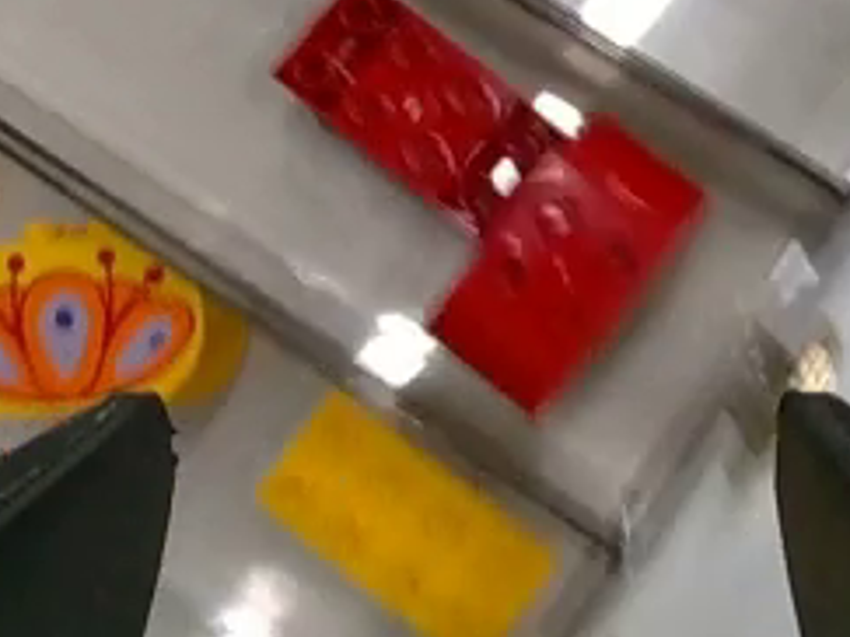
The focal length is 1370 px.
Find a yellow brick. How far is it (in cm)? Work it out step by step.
Position in the image: (407, 523)
Endpoints: (294, 435), (520, 617)
Apparent size = √((520 - 294)² + (617 - 435)²) = 290 px
Actual size ≈ 6.5 cm
Distance = focal length · actual size / apparent size = 1370 · 6.5 / 290 = 30.7 cm
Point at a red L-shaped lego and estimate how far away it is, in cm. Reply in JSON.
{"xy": [491, 180], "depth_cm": 29.9}
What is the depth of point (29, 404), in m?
0.300
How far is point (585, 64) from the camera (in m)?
0.325
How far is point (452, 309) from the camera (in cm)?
28.8
